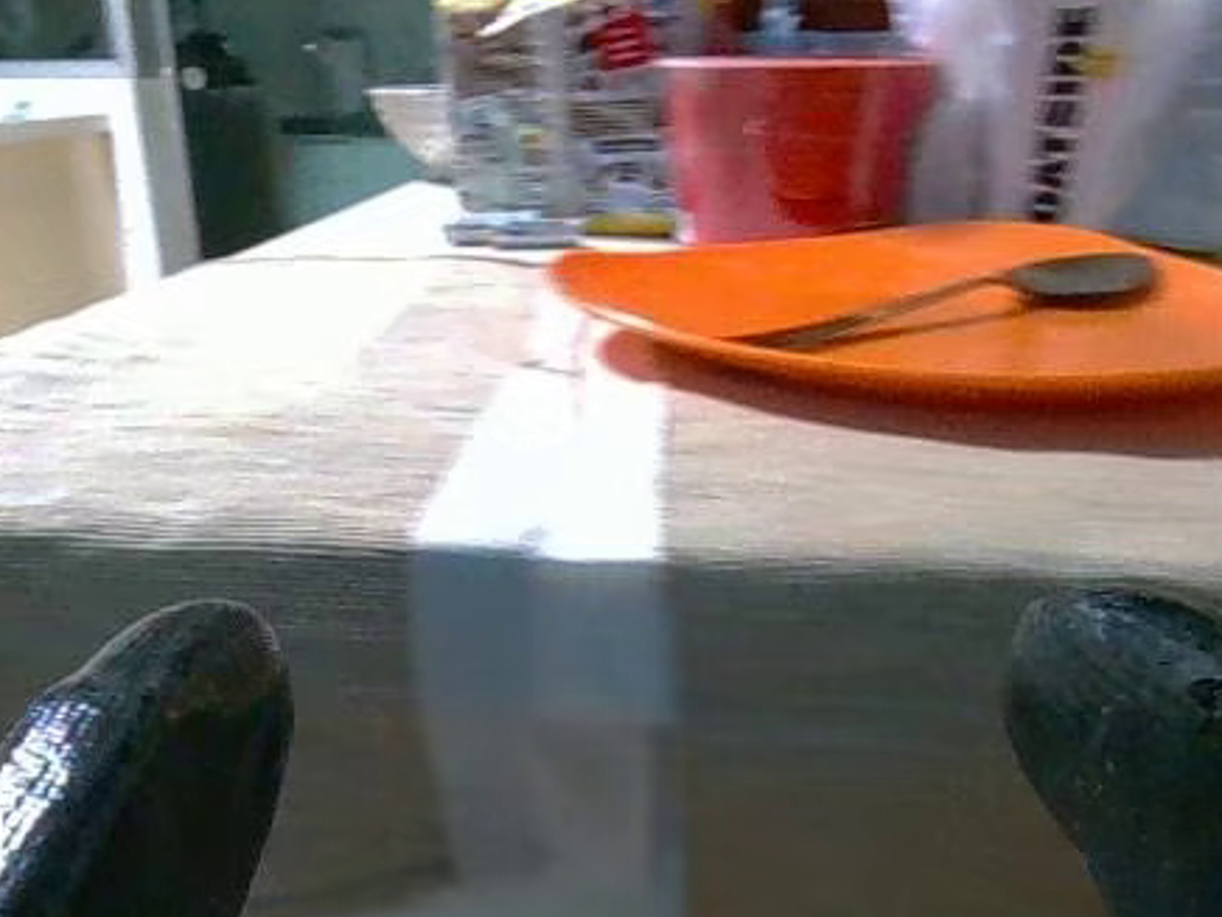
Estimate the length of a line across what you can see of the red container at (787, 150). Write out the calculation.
True span: about 10.3 cm
Edges: (668, 150), (915, 150)
Span in pixels = 915 - 668 = 247 px
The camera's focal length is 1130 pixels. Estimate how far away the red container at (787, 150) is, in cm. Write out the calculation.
Distance from the camera = focal length * true span / span in pixels = 1130 * 10.3 / 247 = 47.1 cm
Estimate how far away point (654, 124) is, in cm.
54.2
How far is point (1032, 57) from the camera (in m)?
0.425
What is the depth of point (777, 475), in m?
0.234
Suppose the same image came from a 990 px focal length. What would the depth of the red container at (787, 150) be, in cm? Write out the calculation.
Distance from the camera = focal length * true span / span in pixels = 990 * 10.3 / 247 = 41.3 cm
